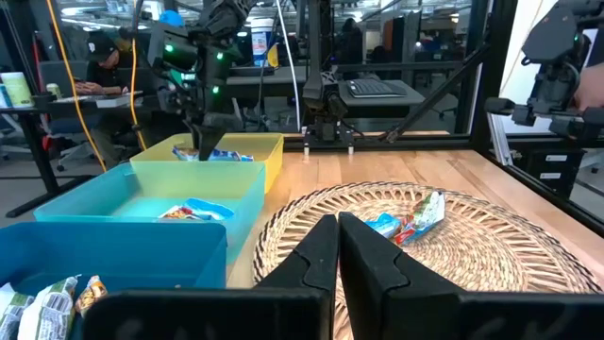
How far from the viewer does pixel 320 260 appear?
0.227 ft

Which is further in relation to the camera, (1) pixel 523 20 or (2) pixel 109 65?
(2) pixel 109 65

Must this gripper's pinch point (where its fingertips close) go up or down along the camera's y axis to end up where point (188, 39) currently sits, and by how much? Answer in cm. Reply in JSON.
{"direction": "up", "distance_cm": 24.3}

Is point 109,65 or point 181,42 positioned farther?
point 109,65

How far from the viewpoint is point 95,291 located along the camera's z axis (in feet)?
0.961

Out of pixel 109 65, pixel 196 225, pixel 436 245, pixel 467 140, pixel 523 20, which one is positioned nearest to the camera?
pixel 196 225

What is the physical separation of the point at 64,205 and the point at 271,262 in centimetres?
28.9

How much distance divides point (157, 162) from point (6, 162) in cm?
432.2

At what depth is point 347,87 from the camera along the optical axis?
4.268 ft

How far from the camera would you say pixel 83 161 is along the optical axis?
3487 millimetres

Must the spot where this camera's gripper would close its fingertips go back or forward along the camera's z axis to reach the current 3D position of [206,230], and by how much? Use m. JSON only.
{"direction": "forward", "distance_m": 0.227}

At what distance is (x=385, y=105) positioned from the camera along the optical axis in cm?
105.7

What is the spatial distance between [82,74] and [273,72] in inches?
90.39

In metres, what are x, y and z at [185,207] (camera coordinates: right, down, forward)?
(-0.177, 0.051, 0.452)

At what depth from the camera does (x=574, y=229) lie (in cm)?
42.0

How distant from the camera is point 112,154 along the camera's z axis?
2.150m

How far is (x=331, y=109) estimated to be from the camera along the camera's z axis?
2.336 feet

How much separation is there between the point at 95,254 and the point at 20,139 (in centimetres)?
441.5

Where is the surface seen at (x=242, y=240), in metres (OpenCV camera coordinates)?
(-0.082, 0.088, 0.400)

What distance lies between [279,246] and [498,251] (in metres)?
0.267

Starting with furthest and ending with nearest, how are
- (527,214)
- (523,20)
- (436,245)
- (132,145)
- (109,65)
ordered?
(109,65) > (132,145) > (523,20) > (527,214) > (436,245)

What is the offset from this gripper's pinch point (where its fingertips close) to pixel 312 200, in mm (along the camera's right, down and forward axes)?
(3, 26, 392)

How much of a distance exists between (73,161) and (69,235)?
3.947 meters

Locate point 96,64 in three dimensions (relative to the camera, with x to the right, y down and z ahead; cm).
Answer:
(-176.8, -92.2, 257.0)

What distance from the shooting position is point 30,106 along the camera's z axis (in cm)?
198.4

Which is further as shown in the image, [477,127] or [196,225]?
[477,127]

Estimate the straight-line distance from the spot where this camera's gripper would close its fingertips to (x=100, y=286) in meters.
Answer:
0.300
